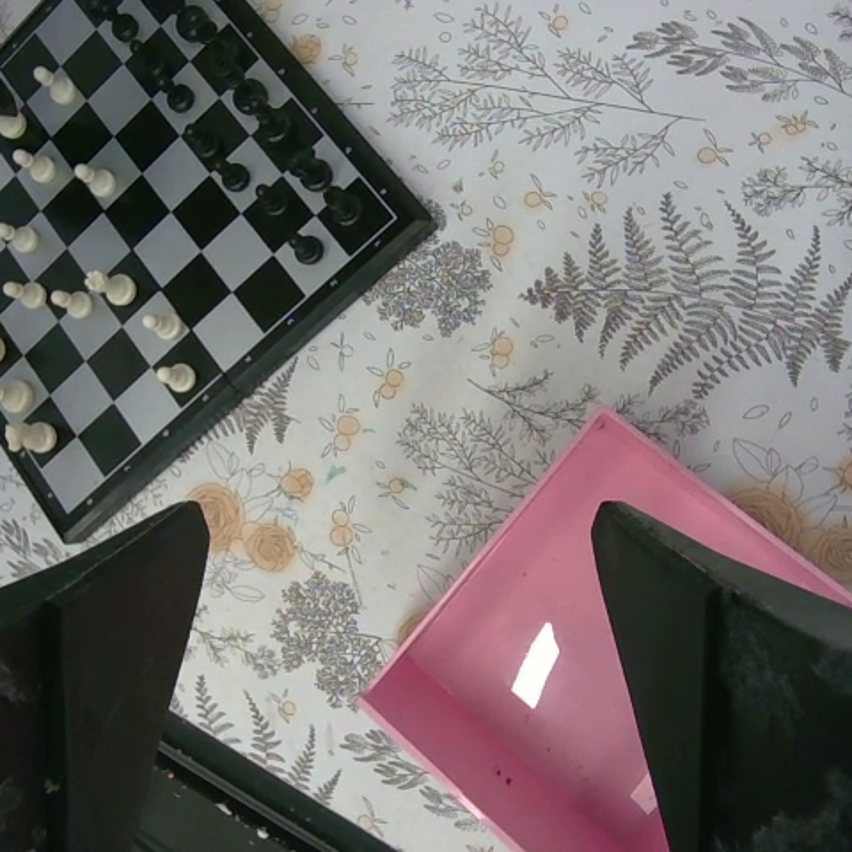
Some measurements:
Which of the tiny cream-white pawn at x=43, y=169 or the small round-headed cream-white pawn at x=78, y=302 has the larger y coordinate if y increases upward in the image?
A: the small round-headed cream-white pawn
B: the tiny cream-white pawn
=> B
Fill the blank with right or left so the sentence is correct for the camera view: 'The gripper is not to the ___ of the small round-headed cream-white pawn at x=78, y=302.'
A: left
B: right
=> A
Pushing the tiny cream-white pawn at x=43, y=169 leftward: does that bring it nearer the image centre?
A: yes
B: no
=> B
